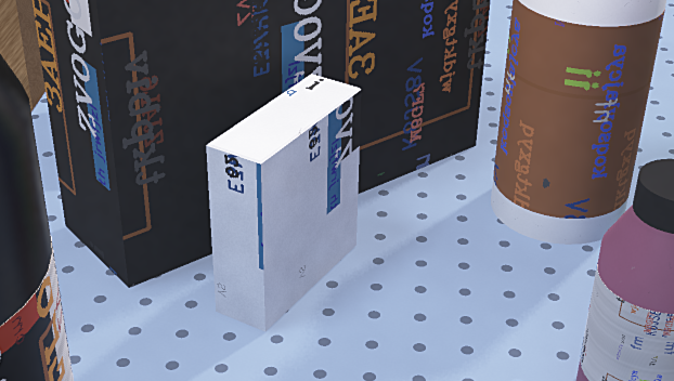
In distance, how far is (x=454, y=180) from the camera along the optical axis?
561 millimetres

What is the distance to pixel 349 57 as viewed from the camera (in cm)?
50.0

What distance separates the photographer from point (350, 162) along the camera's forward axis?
475mm

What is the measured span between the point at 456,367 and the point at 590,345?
0.194 ft

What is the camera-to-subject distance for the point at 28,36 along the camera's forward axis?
1.705 metres

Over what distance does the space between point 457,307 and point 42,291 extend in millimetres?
264

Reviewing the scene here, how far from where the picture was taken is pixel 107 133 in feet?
1.436

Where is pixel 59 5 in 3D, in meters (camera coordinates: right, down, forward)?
(-0.112, -0.074, 0.435)

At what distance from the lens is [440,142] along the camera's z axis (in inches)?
22.42

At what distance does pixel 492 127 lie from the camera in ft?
2.004

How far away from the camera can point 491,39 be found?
2.347ft

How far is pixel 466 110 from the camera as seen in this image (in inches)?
22.51

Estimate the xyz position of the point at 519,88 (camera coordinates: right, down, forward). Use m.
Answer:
(0.084, -0.047, 0.487)

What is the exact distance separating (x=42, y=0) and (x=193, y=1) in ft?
0.216

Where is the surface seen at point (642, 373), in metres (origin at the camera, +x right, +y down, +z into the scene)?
(0.112, 0.068, 0.387)
